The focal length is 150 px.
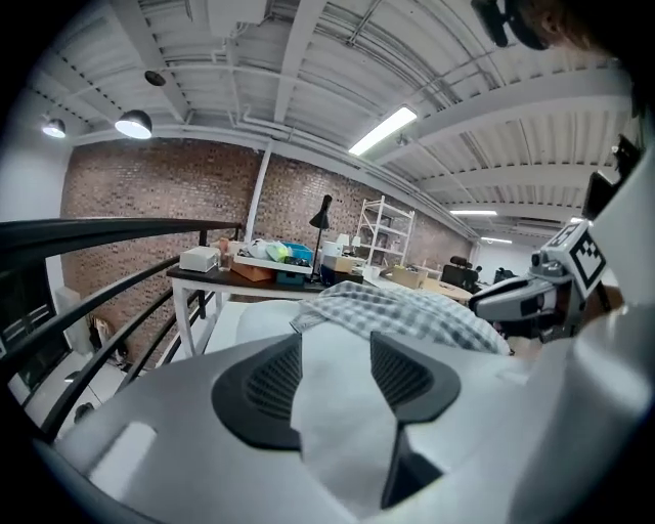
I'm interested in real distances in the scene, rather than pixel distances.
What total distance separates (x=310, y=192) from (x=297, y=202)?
0.32 meters

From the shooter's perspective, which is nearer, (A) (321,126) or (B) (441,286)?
(B) (441,286)

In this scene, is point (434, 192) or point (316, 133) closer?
point (316, 133)

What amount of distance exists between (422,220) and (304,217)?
11.124 feet

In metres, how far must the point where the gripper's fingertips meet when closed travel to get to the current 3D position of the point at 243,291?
0.71

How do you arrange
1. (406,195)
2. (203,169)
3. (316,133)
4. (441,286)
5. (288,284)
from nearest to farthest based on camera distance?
1. (288,284)
2. (441,286)
3. (203,169)
4. (316,133)
5. (406,195)

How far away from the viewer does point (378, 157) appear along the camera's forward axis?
2513 mm

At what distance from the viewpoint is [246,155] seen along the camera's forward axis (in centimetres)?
229.6

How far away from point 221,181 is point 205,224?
1.90 m

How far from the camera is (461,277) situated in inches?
96.89

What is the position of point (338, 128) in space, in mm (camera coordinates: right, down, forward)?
(114, -2312, 2272)

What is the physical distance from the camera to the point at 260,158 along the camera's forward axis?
2403 millimetres

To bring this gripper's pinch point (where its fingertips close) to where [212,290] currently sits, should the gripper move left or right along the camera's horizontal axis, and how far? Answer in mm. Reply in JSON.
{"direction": "left", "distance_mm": 570}

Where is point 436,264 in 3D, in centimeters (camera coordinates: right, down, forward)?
(355.2, 19.9, 469.3)

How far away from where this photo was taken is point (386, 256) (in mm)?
3808

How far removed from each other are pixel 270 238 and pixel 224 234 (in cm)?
84.1

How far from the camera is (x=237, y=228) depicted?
2.34 metres

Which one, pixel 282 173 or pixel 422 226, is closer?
pixel 282 173

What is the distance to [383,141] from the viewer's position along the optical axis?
2354mm

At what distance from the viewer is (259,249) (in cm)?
75.6

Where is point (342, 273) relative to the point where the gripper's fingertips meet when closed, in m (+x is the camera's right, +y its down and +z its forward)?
(0.054, 0.035, 0.791)

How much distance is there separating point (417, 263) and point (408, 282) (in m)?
3.66

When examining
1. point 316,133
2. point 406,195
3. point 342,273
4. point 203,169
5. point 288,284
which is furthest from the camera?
point 406,195

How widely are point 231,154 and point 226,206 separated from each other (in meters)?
0.97

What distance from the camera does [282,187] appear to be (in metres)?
2.66

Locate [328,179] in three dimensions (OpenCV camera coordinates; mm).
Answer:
(-77, -1605, 2940)

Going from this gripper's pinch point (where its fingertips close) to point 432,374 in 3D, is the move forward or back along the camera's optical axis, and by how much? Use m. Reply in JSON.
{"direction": "back", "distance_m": 0.063}
